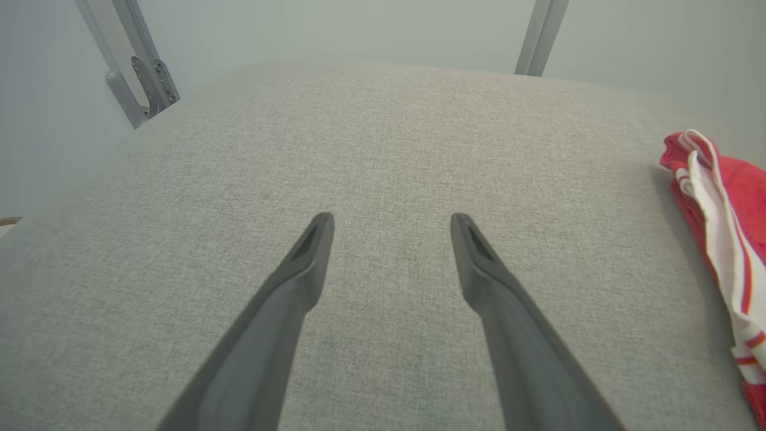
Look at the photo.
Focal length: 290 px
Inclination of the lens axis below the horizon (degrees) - 51 deg
